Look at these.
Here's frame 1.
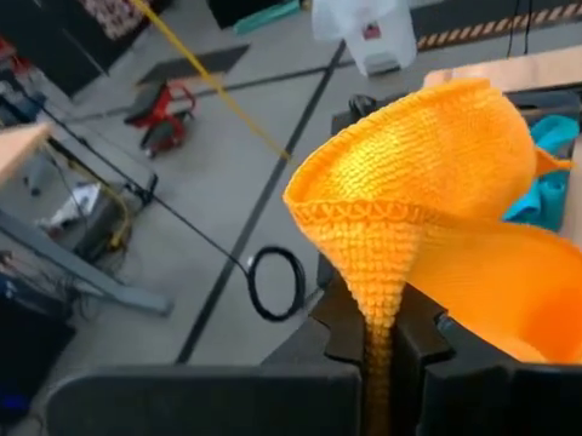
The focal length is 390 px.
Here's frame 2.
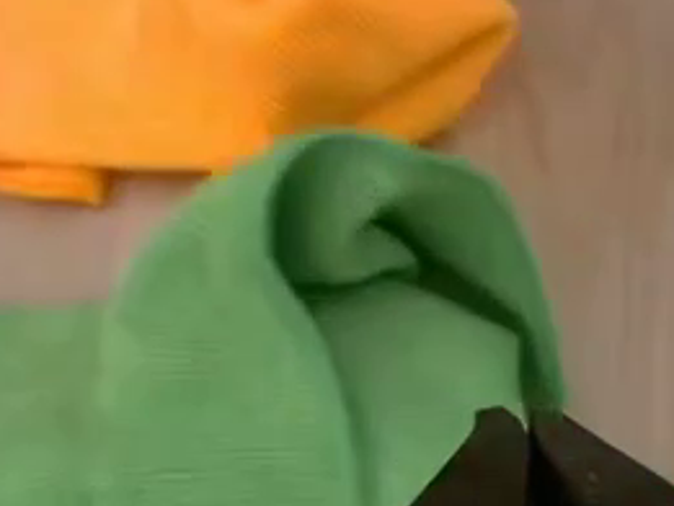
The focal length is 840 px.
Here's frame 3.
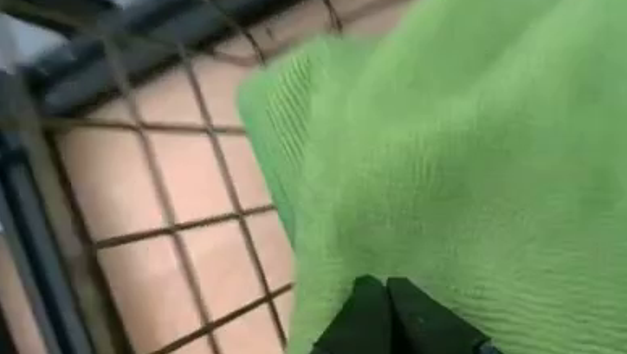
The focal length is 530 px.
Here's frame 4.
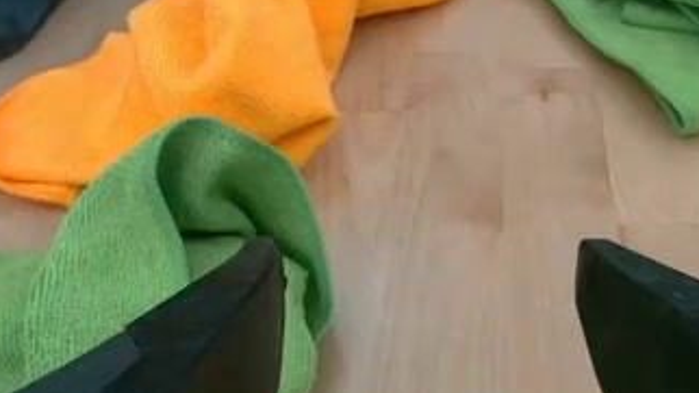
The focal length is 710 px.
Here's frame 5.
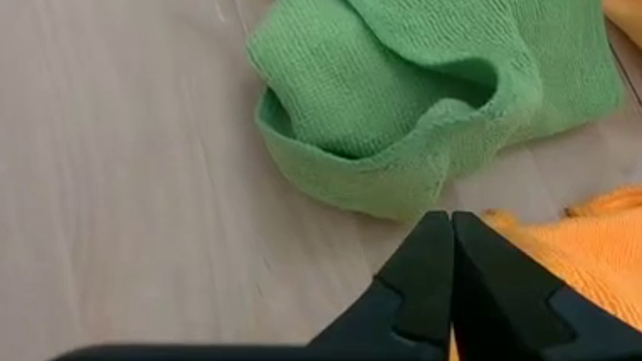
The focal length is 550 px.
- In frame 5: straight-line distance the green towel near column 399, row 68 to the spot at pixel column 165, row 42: 0.3 feet.
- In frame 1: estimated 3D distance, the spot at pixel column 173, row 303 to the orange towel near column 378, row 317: 6.6 feet.
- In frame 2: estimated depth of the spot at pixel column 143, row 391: 0.5 feet.
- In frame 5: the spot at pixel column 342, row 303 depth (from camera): 0.7 feet.
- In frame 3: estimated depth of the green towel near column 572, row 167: 0.4 feet.
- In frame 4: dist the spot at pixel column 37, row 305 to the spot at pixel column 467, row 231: 0.5 feet.
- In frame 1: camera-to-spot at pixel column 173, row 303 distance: 6.5 feet.
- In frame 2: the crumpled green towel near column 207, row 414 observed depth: 0.5 feet.
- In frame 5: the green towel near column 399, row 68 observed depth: 0.6 feet.
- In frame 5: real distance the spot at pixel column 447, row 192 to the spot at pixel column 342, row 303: 0.2 feet.
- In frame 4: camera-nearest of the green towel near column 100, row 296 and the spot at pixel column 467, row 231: The green towel near column 100, row 296.
